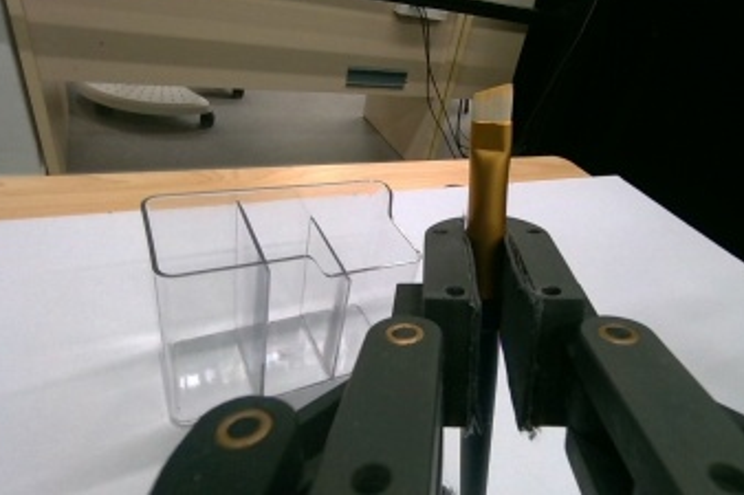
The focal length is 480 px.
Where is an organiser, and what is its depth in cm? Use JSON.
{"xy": [285, 260], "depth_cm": 21.2}
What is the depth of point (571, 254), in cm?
47.1
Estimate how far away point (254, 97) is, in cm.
208.6
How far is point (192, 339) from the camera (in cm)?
21.2
